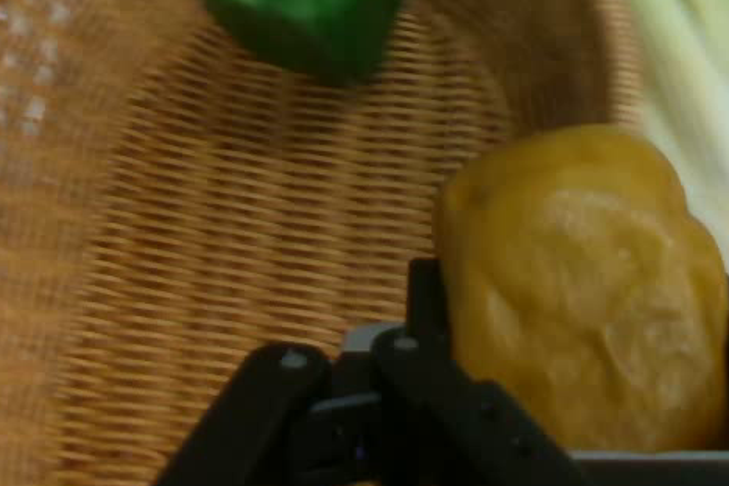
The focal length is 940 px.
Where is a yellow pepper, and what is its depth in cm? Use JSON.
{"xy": [588, 284], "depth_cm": 14.2}
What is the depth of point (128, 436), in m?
0.363
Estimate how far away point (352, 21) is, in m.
0.337
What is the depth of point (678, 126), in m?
0.321
